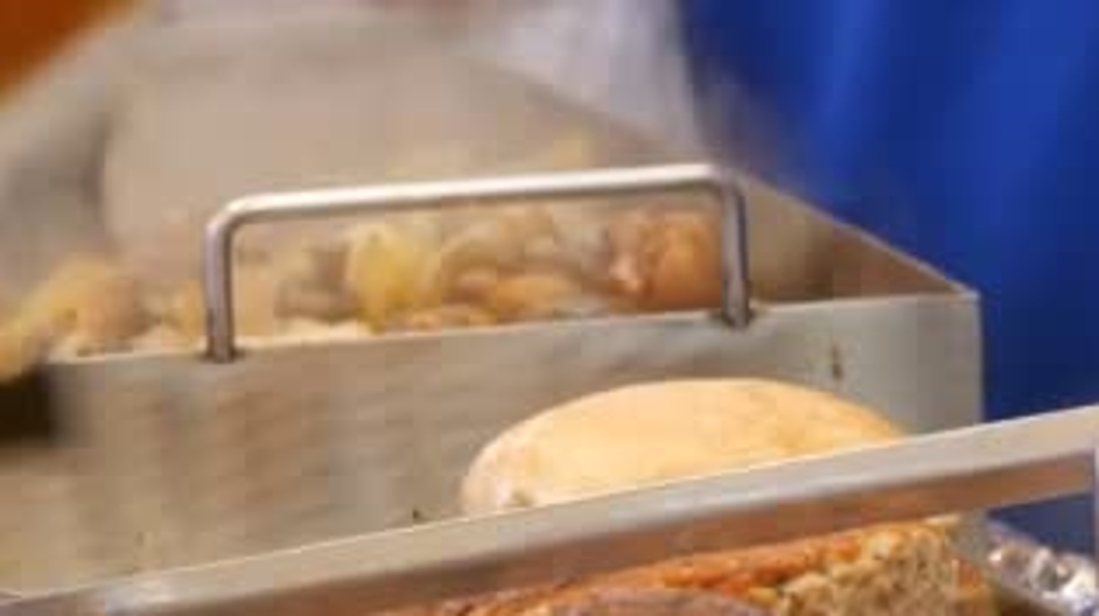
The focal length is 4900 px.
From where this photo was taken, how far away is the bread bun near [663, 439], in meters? 1.10 meters
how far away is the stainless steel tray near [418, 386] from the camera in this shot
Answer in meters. 1.22 meters
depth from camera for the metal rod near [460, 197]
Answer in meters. 1.23 meters
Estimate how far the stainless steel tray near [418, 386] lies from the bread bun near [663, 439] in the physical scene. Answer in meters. 0.14 meters
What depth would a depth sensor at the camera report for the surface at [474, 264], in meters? 1.39 meters
